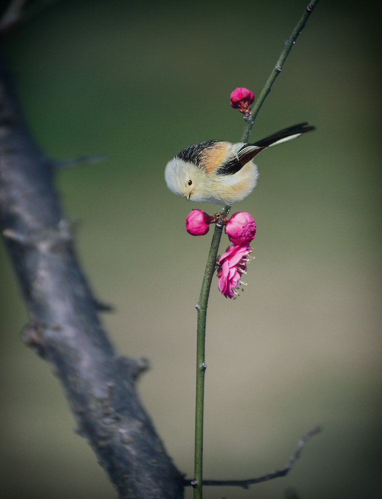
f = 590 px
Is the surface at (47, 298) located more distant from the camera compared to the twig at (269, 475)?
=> yes
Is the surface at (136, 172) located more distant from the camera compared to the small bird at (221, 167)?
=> yes
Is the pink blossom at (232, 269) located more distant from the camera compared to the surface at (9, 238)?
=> no
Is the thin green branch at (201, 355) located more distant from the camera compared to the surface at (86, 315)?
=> no
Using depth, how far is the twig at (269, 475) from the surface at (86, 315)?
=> 0.186 metres
